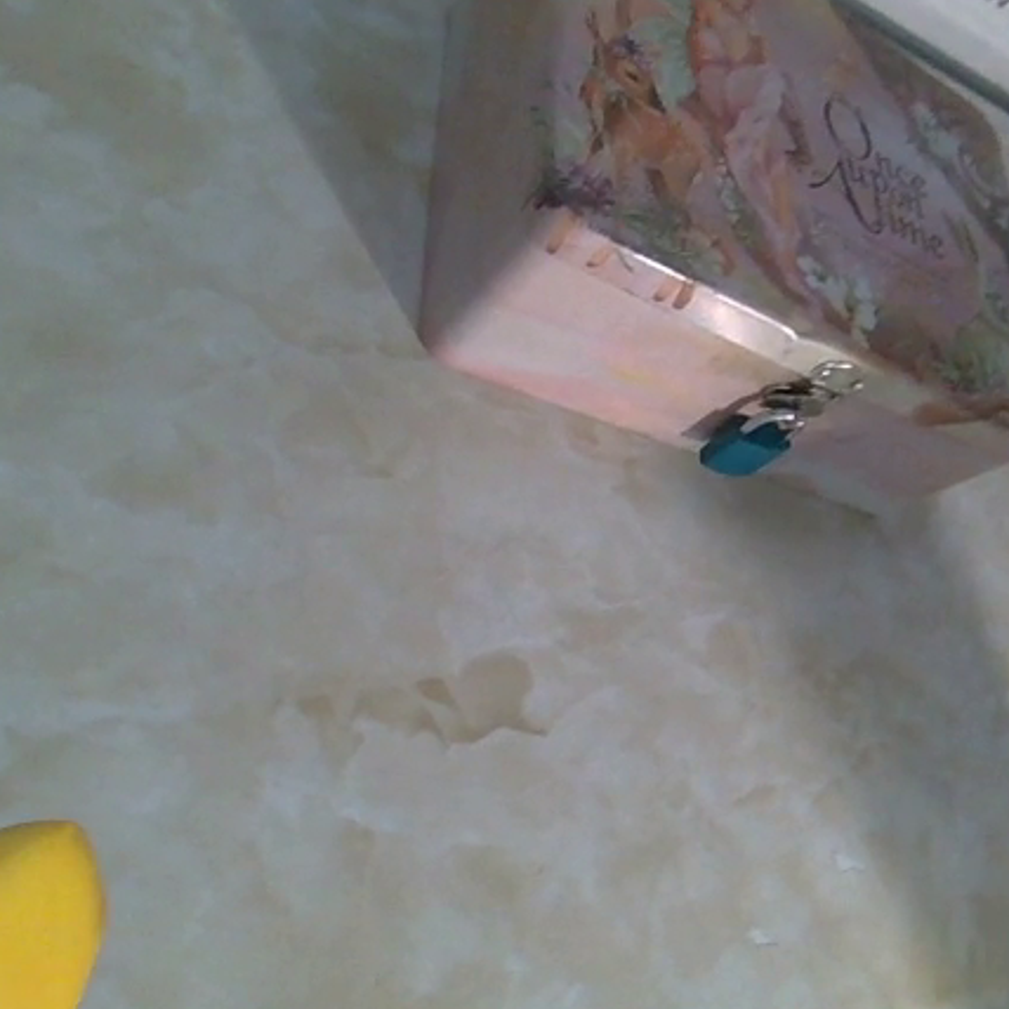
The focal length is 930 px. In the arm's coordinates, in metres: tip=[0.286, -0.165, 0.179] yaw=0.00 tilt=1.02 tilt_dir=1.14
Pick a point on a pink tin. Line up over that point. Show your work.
Pink tin: at (706, 189)
Where the gripper would land: (160, 918)
Offset right in the picture ~ 0.102 m
Offset up in the picture ~ 0.209 m
Picture right, in the arm's axes = (cos(yaw), sin(yaw)) = (cos(0.00), sin(0.00)) = (1.000, 0.000)
Picture up, in the arm's axes = (-sin(yaw), cos(yaw)) = (0.000, 1.000)
Move = offset right * picture right + offset up * picture up = 0.102 * (1.000, 0.000) + 0.209 * (0.000, 1.000) = (0.102, 0.209) m
Goal = tip + move = (0.286, -0.165) + (0.102, 0.209) = (0.388, 0.044) m
Distance to move = sqrt(0.102**2 + 0.209**2) = 0.233 m
Lined up to begin with (within 0.02 m)? 0.233 >= 0.02, so no
